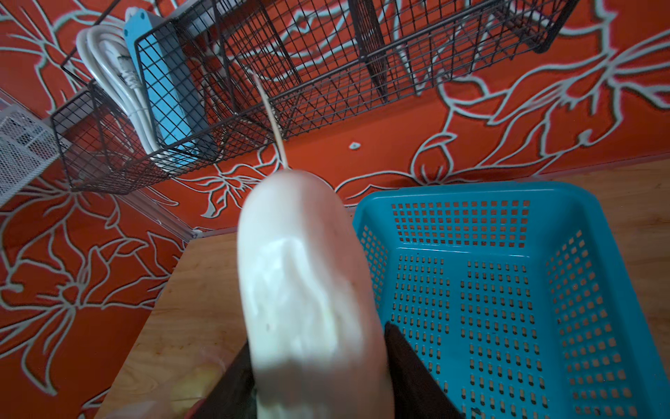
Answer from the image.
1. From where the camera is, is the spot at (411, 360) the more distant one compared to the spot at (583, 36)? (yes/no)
no
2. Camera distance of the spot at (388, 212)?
372 mm
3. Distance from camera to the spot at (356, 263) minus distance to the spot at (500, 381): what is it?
-188 mm
